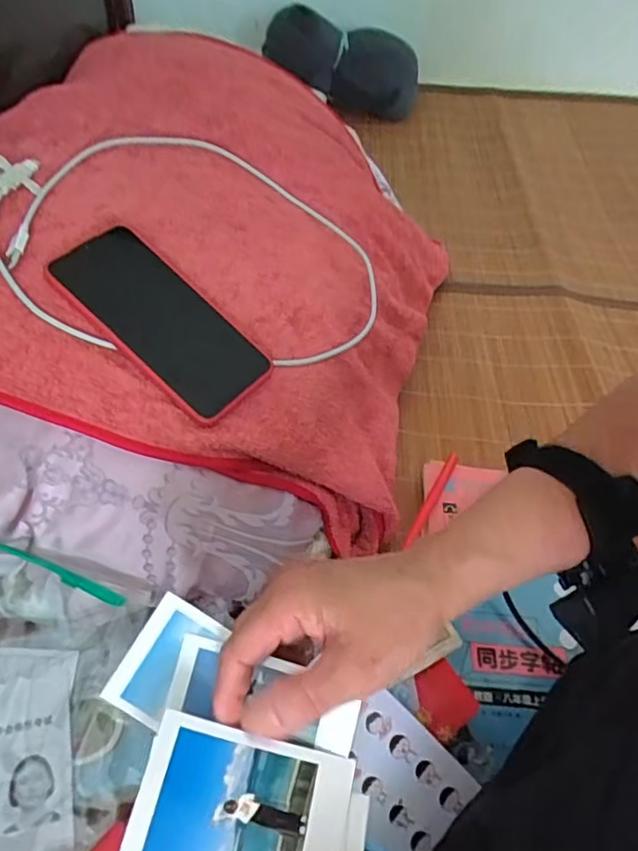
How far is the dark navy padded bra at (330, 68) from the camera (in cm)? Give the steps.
Edge pixels: (263, 40), (418, 89)
True size across the line of sight ~ 32.5 cm
Apparent size = sqrt((418 - 263)**2 + (89 - 40)**2) = 163 px
Focal length ~ 600 px
Distance = focal length * true size / apparent size = 600 * 32.5 / 163 = 119.6 cm
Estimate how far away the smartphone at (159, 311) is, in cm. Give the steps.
Edge pixels: (82, 243), (241, 395)
True size across the line of sight ~ 16.1 cm
Apparent size = sqrt((241 - 82)**2 + (395 - 243)**2) = 220 px
Distance = focal length * true size / apparent size = 600 * 16.1 / 220 = 43.9 cm
